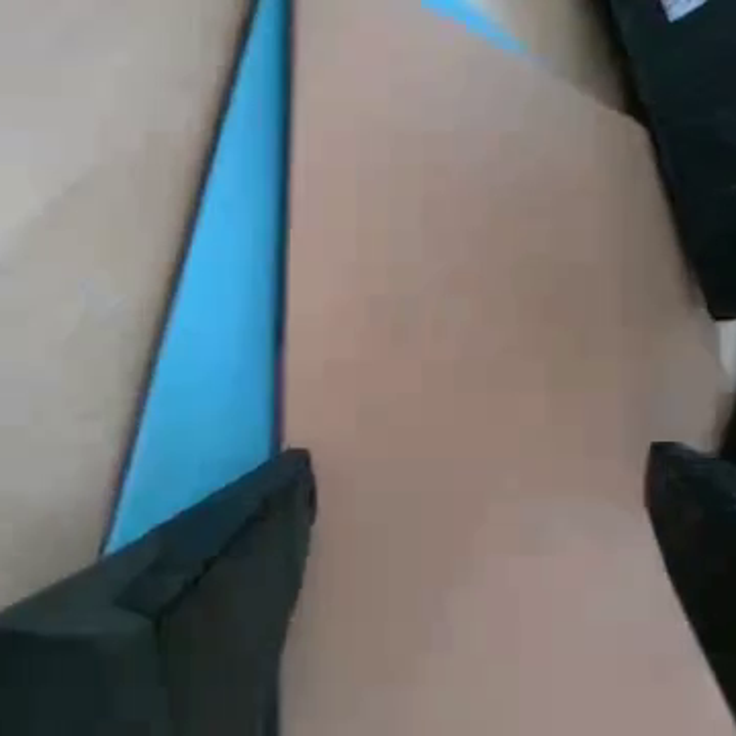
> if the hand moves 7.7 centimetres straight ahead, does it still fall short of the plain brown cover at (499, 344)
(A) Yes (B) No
B
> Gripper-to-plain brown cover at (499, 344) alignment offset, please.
right by 0.9 centimetres; up by 0.4 centimetres
